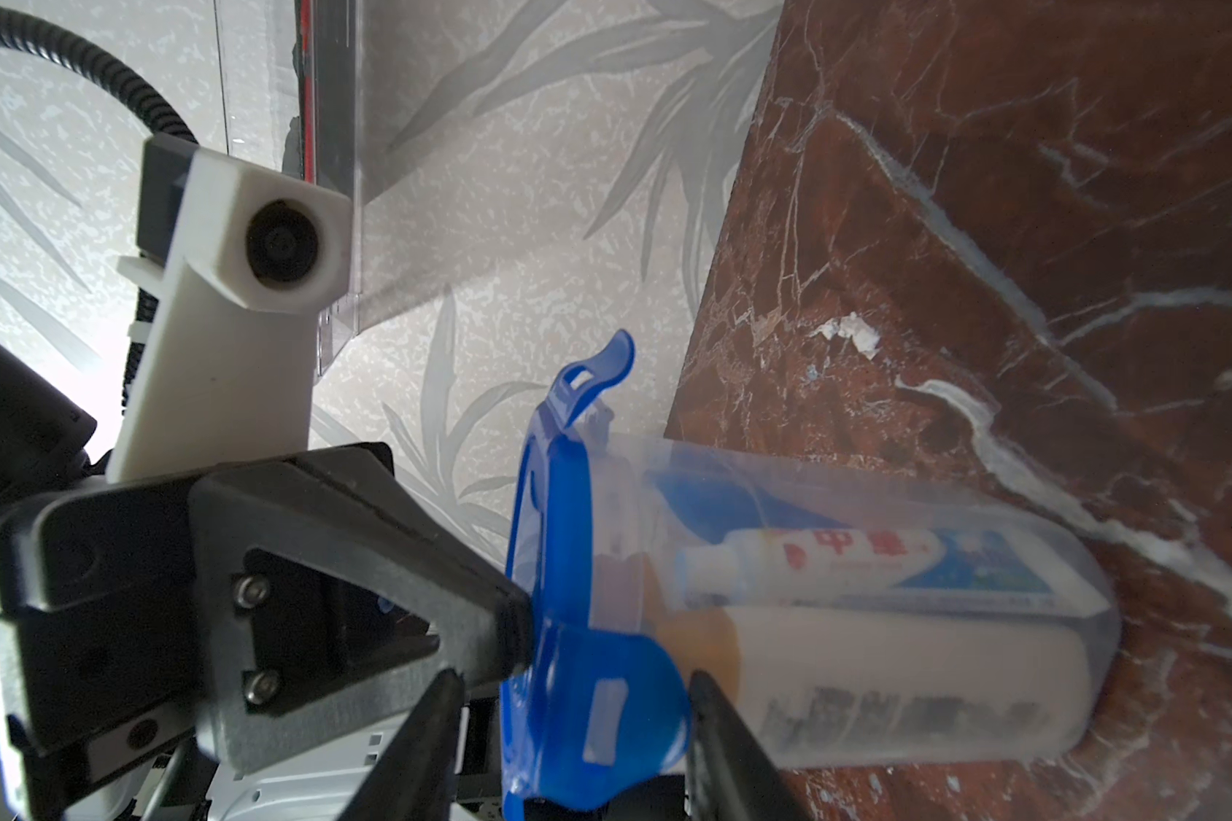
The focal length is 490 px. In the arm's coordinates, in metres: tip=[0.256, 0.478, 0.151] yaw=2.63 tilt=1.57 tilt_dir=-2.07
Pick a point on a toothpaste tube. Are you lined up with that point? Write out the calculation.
Toothpaste tube: pixel (868, 566)
Going straight down, the gripper lands at: (570, 689)
Offset right in the image ≈ 0.018 m
Offset up in the image ≈ 0.026 m
Image right, in the arm's axes = (cos(yaw), sin(yaw)) = (cos(2.63), sin(2.63)) = (-0.872, 0.490)
Image up, in the arm's axes = (-sin(yaw), cos(yaw)) = (-0.490, -0.872)
Move = offset right × image right + offset up × image up = 0.018 × (-0.872, 0.490) + 0.026 × (-0.490, -0.872) = (-0.028, -0.014) m
Goal = tip + move = (0.256, 0.478) + (-0.028, -0.014) = (0.228, 0.464) m
Distance to move = √((-0.028)² + (-0.014)²) = 0.031 m
Lined up (within 0.02 m)? 0.031 ≥ 0.02, so no
